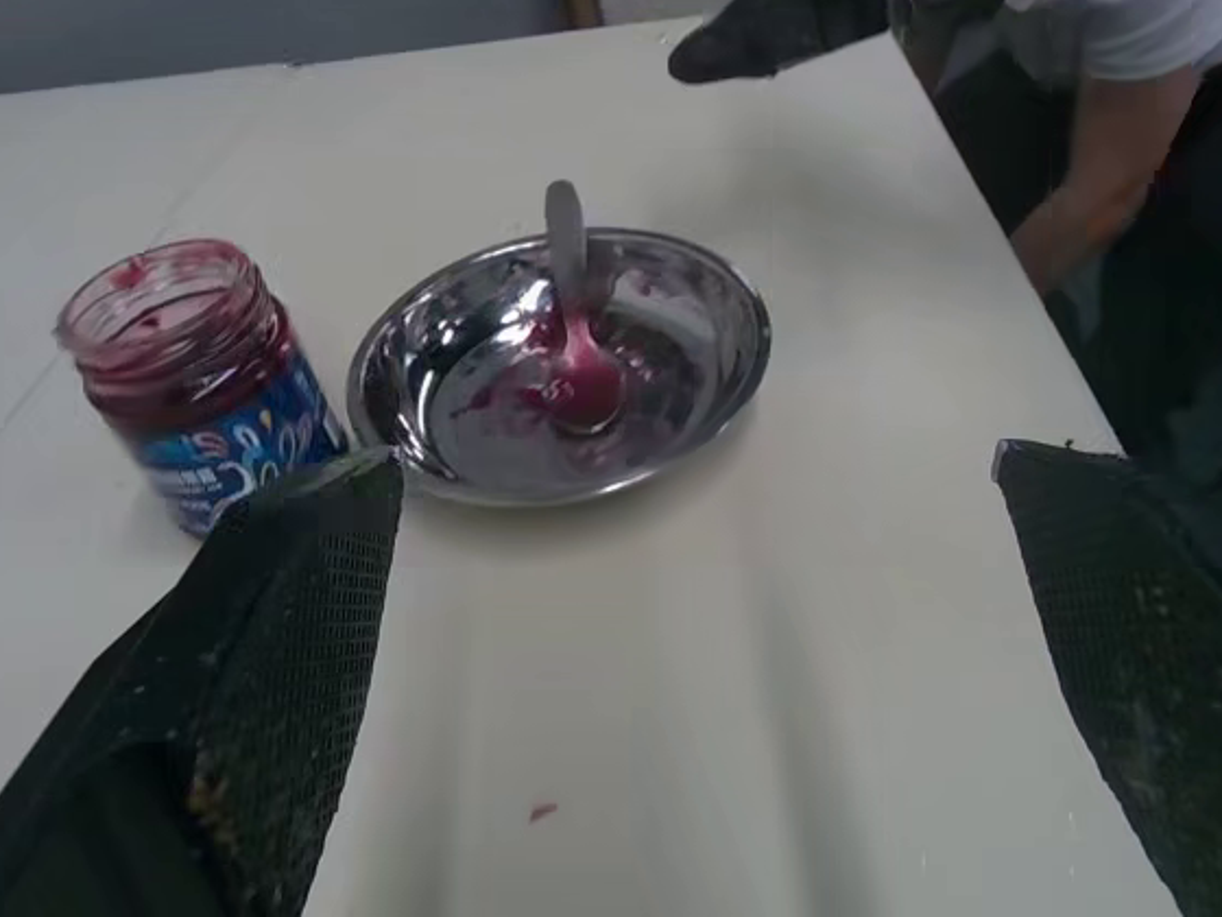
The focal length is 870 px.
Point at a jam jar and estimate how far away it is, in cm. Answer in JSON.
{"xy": [184, 348], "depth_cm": 21.8}
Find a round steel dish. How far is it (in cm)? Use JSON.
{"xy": [450, 365], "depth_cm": 30.6}
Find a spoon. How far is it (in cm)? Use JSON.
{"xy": [581, 394], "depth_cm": 29.1}
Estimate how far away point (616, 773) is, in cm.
20.3
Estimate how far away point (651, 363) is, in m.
0.301
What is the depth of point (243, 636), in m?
0.064
